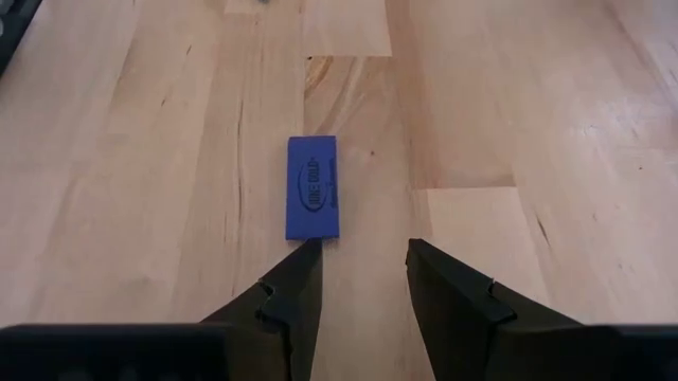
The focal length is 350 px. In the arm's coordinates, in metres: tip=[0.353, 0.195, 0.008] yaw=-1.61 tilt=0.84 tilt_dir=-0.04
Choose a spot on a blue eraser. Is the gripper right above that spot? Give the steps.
Blue eraser: pixel (311, 149)
Going straight down, the gripper lands at: (363, 271)
Offset right in the image ~ -0.021 m
Offset up in the image ~ 0.049 m
Image right, in the arm's axes = (cos(yaw), sin(yaw)) = (cos(-1.61), sin(-1.61)) = (-0.039, -0.999)
Image up, in the arm's axes = (-sin(yaw), cos(yaw)) = (0.999, -0.039)
Move = offset right * image right + offset up * image up = -0.021 * (-0.039, -0.999) + 0.049 * (0.999, -0.039) = (0.050, 0.019) m
Target = tip + move = (0.353, 0.195) + (0.050, 0.019) = (0.403, 0.214) m
Length of the move = sqrt(0.050**2 + 0.019**2) = 0.053 m
Lined up (within 0.02 m)? 0.053 >= 0.02, so no
